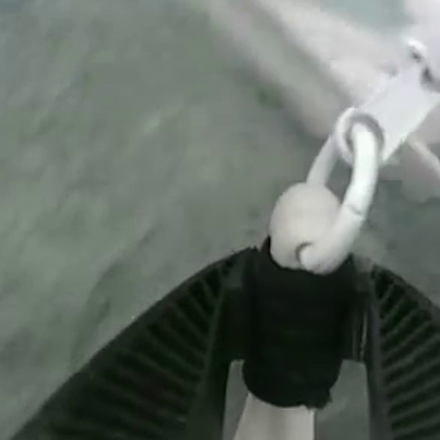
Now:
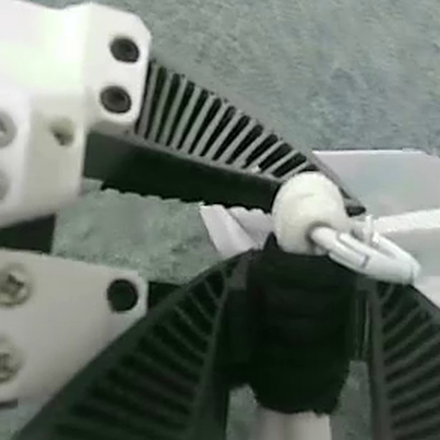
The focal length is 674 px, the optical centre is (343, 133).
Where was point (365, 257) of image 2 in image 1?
moved
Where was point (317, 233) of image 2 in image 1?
moved
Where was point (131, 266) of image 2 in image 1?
hidden
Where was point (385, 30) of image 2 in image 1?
out of view
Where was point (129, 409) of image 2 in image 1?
on the gripper
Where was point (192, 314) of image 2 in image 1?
on the gripper
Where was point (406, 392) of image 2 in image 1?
on the gripper
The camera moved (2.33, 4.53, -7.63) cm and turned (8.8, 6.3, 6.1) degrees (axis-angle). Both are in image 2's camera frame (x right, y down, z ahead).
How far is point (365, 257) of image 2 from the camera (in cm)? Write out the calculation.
In image 1: it moved, so can't triangulate
Estimated depth ≈ 11.2 cm
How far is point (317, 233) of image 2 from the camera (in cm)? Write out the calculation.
In image 1: it moved, so can't triangulate
Estimated depth ≈ 11.2 cm
